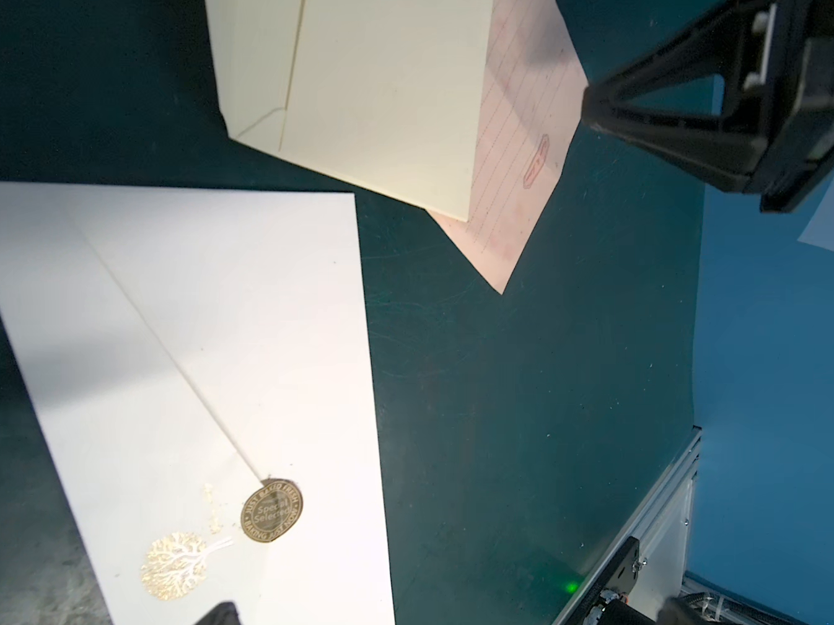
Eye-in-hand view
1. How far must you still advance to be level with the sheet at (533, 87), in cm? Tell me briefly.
20.2 cm forward.
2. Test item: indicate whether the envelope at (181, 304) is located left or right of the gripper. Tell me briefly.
My answer: left.
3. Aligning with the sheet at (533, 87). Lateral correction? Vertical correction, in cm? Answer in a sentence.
Move 4.6 cm right and 11.4 cm up.
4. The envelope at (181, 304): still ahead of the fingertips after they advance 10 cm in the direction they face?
no
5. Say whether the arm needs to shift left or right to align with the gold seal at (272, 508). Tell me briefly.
From what I can see, left.
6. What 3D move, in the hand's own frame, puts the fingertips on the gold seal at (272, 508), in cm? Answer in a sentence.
The gripper should go 7.2 cm left, 3.6 cm down and 6.6 cm forward.
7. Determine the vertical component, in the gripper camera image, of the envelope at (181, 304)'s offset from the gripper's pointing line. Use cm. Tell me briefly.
Approximately 4.5 cm up.
